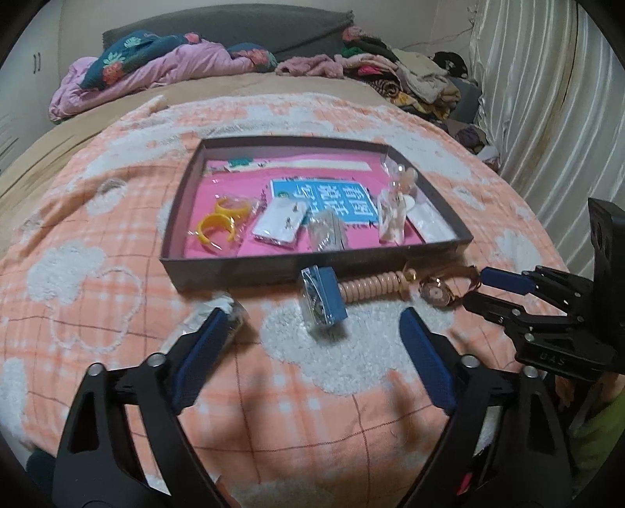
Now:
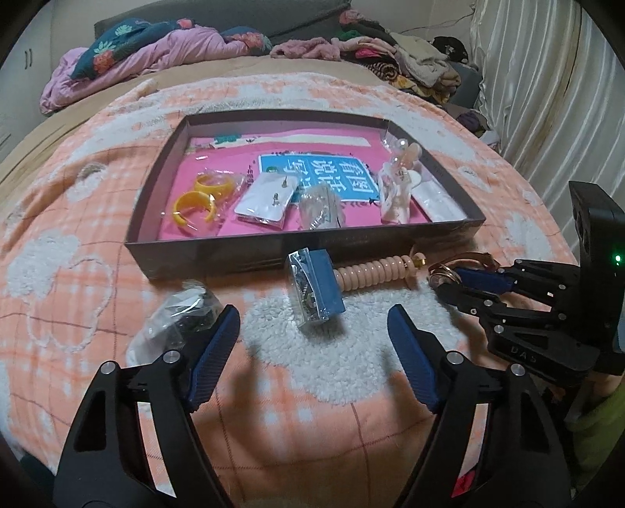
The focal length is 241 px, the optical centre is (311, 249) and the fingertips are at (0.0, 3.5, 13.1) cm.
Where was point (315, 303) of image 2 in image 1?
[323, 311]
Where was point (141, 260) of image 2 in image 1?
[173, 273]
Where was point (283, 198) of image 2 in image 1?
[295, 222]
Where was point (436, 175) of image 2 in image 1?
[431, 197]
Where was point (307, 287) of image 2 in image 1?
[316, 297]
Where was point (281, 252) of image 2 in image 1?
[293, 269]
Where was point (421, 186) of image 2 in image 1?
[415, 209]
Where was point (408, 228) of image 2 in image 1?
[402, 248]
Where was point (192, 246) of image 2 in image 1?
[218, 263]
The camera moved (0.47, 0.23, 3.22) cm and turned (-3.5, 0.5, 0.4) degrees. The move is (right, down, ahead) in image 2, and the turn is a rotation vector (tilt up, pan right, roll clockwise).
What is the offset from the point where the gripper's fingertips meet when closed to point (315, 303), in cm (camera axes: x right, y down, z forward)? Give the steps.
In image 1: (323, 311)
Lens distortion: small
With the camera's turn undone = (323, 311) rotated by (3.5, -0.5, -0.4) degrees = (321, 295)
Shift in y = 295 - 303 = -8 px, too small to triangulate
Depth by eye ≈ 13.3 cm
Right of the camera = (x - centre x) · depth / focal length = (315 - 311) · 13.3 / 241 = 0.2 cm
Down from the camera = (y - centre y) · depth / focal length = (303 - 249) · 13.3 / 241 = 3.0 cm
Offset = (right, down, depth) - fingertips = (0.2, 3.0, 13.3) - (0.0, 3.5, 13.1) = (0.2, -0.5, 0.2) cm
Between the fingers? yes
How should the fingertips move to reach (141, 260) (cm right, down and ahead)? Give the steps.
In image 1: (173, 273)
Lens distortion: too large to triangulate
Depth by eye ≈ 12.8 cm
Right of the camera ≈ -11.0 cm
Down from the camera ≈ 0.7 cm
Offset = (right, down, depth) - fingertips = (-11.0, 0.7, 12.8) - (0.0, 3.5, 13.1) = (-11.0, -2.8, -0.3) cm
Between the fingers? no
